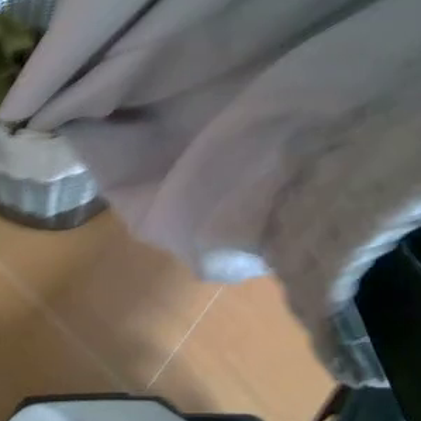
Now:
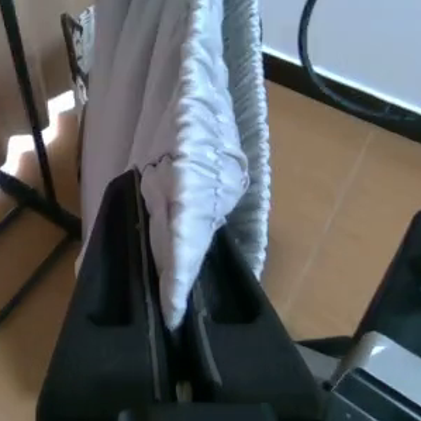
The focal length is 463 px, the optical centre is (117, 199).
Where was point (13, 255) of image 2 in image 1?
out of view
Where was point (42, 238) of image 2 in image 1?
out of view
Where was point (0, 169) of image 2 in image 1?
out of view
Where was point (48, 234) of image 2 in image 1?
out of view
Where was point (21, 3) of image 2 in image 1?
out of view
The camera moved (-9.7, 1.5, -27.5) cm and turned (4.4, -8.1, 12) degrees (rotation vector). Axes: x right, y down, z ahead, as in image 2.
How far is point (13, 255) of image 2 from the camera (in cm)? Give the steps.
In image 1: out of view, so can't triangulate
Estimated depth ≈ 111.3 cm
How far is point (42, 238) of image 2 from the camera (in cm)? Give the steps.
In image 1: out of view, so can't triangulate
Estimated depth ≈ 113.8 cm
